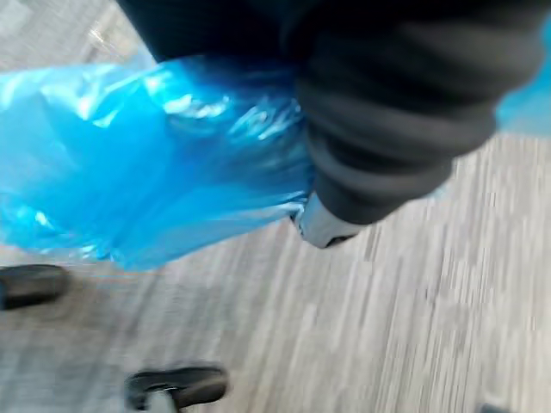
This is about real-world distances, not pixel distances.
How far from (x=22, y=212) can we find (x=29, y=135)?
0.055 metres

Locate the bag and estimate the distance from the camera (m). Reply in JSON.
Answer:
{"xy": [146, 163], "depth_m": 0.073}

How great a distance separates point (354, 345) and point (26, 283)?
74.4 cm

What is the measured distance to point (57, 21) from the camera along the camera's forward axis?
18.12 inches

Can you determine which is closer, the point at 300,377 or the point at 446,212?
the point at 300,377

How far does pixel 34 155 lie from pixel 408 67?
0.096 m

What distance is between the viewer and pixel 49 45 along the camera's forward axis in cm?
45.2

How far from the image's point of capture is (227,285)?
569mm

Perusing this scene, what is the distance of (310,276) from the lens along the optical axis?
687 millimetres

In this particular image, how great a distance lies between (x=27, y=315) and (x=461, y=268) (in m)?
1.294

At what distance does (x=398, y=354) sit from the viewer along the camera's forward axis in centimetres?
83.4

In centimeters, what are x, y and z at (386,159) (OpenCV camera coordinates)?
(2.1, -1.2, 5.5)

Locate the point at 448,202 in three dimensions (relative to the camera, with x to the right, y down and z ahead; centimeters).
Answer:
(64.7, -4.8, 104.2)

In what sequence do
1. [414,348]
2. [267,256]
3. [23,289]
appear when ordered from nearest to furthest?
[23,289]
[267,256]
[414,348]

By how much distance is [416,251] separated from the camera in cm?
92.0

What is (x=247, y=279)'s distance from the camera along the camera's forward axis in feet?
1.948

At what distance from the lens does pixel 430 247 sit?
96.2 cm

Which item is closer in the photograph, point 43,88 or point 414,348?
point 43,88
